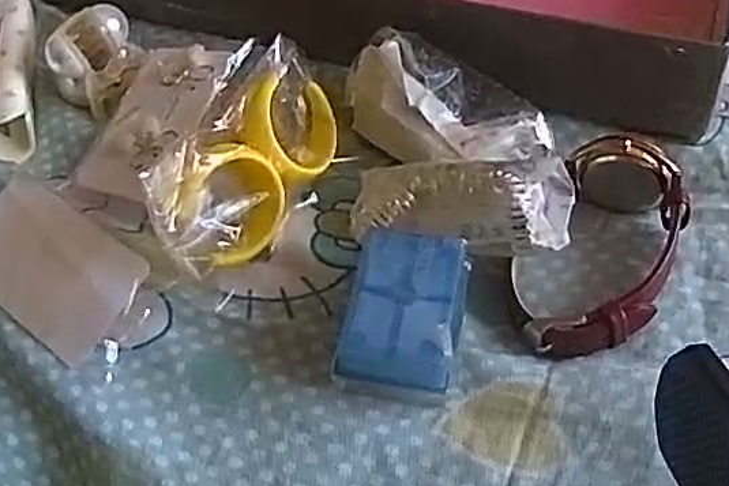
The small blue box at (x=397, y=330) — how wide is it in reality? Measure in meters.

0.031 m.

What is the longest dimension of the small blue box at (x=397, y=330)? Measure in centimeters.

4.4 cm.

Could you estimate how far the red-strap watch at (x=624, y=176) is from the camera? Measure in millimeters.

259 mm.

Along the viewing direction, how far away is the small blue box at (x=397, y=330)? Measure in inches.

8.5 in.

